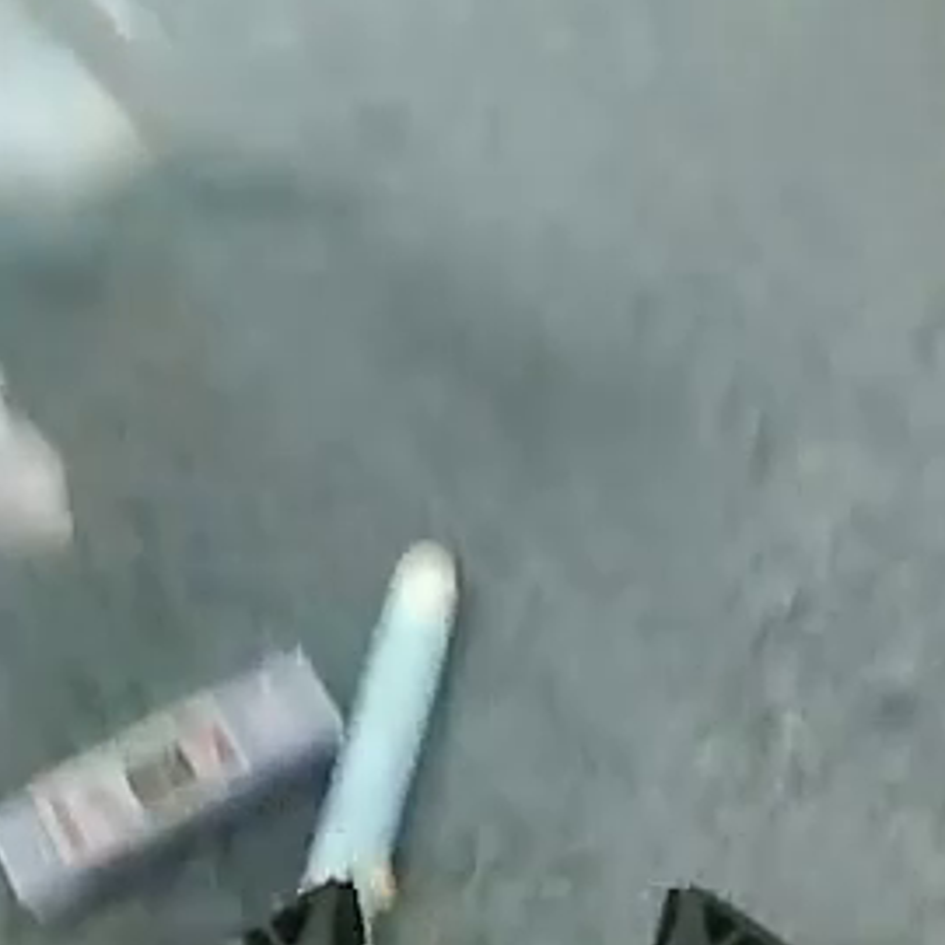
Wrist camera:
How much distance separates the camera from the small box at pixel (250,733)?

It's about 28.0 centimeters away.

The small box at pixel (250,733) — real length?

I'd say 6.2 centimeters.

